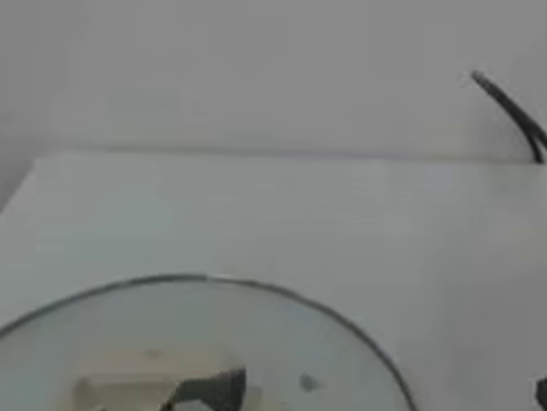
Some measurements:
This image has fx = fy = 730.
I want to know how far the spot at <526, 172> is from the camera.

Somewhere near 637 mm.

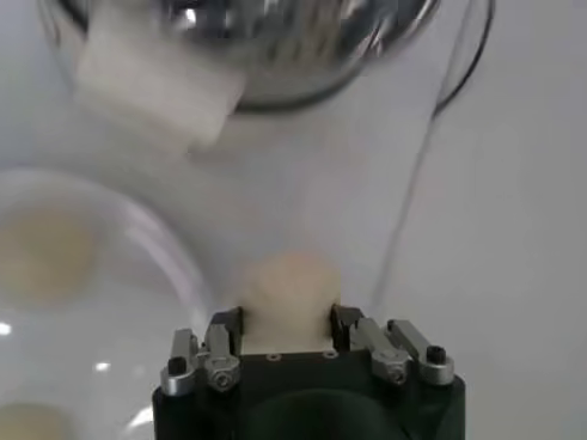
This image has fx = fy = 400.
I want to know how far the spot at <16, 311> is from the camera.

Somewhere near 323 mm.

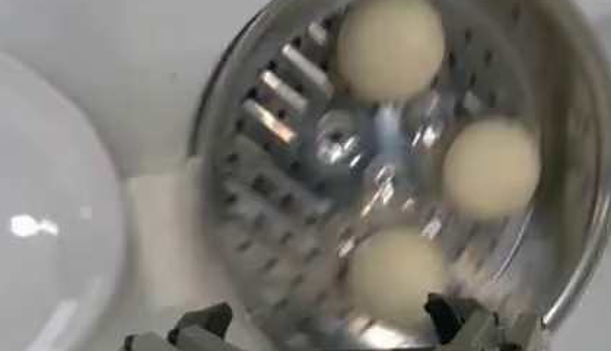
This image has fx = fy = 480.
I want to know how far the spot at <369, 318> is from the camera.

Somewhere near 363 mm.

